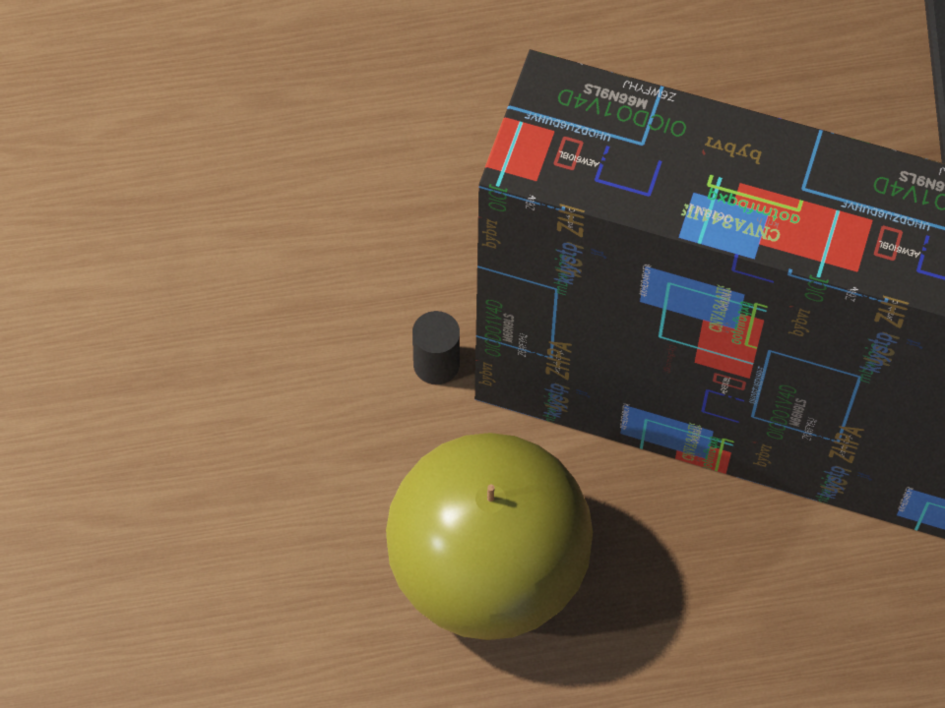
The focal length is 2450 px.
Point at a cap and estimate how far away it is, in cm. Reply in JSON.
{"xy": [436, 347], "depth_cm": 96.5}
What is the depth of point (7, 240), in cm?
101.8
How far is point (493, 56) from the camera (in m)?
1.060
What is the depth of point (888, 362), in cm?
85.1
